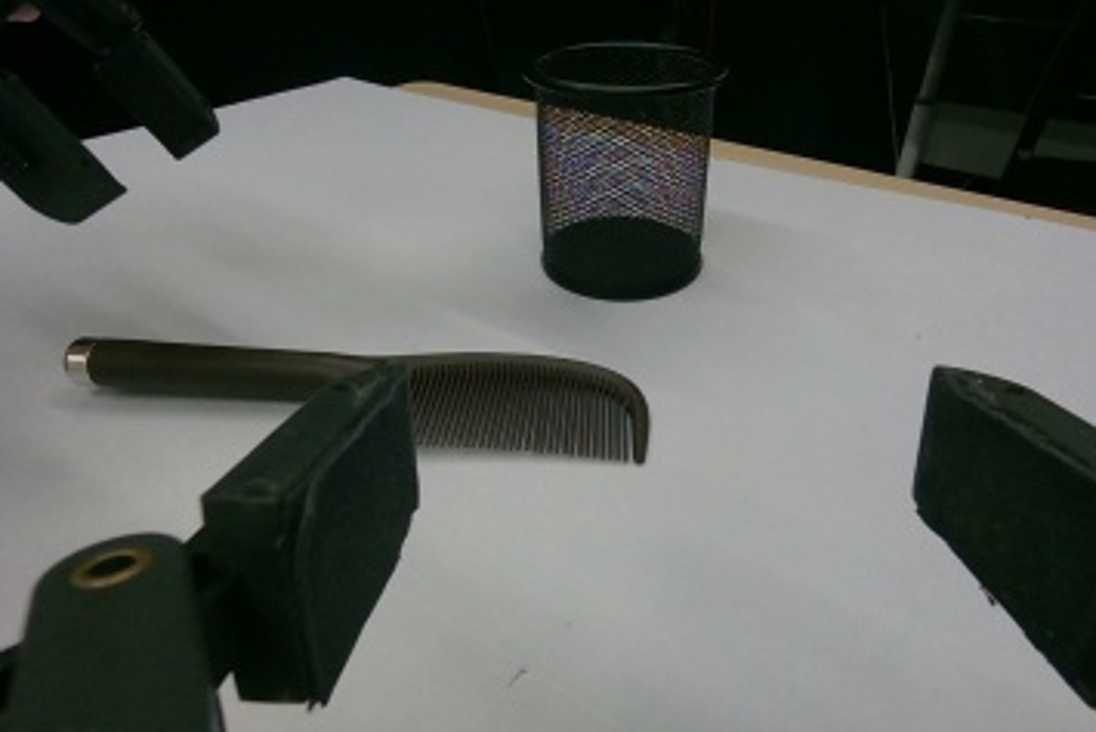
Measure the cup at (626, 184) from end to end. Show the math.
Real size ≈ 12.5 cm
Edges: (626, 44), (626, 298)
Size in pixels = 298 - 44 = 254 px
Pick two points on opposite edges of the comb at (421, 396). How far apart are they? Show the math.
Real size ≈ 21.6 cm
Edges: (68, 371), (647, 413)
Size in pixels = sqrt((647 - 68)^2 + (413 - 371)^2) = 581 px
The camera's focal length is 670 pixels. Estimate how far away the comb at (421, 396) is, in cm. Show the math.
Depth = focal length * real size / size in pixels = 670 * 21.6 / 581 = 24.9 cm
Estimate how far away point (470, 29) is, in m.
1.51
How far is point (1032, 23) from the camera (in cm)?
136.4
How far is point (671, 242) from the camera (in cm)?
31.1
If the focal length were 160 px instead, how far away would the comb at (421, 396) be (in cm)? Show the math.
Depth = focal length * real size / size in pixels = 160 * 21.6 / 581 = 5.9 cm
